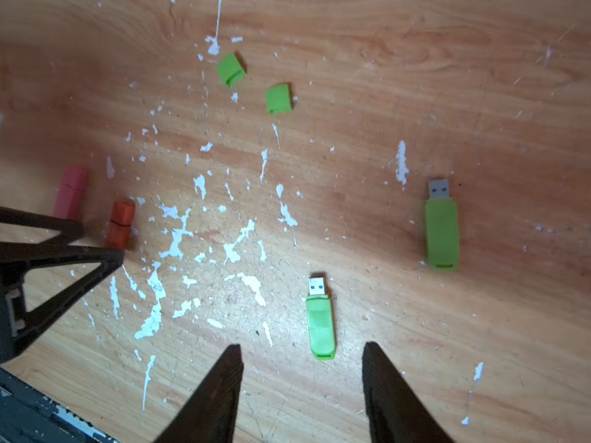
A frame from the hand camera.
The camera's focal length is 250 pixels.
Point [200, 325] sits 217 millimetres from the camera.
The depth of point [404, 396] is 69 millimetres.
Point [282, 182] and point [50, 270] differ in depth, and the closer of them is point [282, 182].
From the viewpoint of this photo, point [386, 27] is 172 millimetres away.
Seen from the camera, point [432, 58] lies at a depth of 165 millimetres.
